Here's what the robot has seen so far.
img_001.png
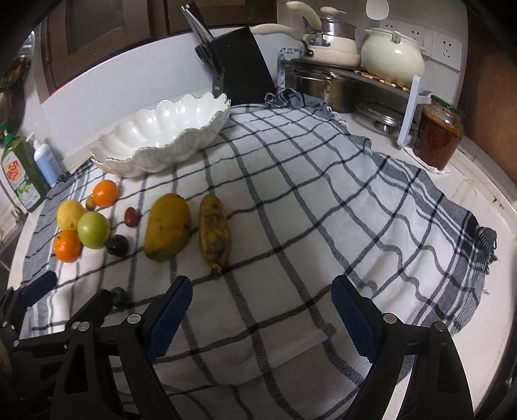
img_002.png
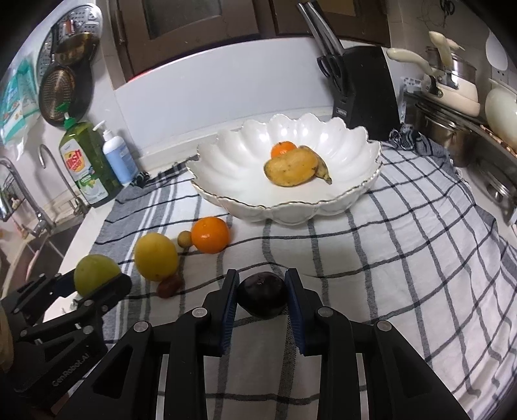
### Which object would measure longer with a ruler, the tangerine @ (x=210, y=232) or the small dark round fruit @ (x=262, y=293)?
tangerine

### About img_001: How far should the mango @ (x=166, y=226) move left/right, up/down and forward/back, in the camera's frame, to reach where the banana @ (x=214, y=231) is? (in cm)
4.7 to the right, 0.4 down, 0.3 forward

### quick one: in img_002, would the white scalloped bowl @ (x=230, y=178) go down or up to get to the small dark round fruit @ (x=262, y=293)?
down

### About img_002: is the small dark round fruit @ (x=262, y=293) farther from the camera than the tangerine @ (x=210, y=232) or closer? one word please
closer

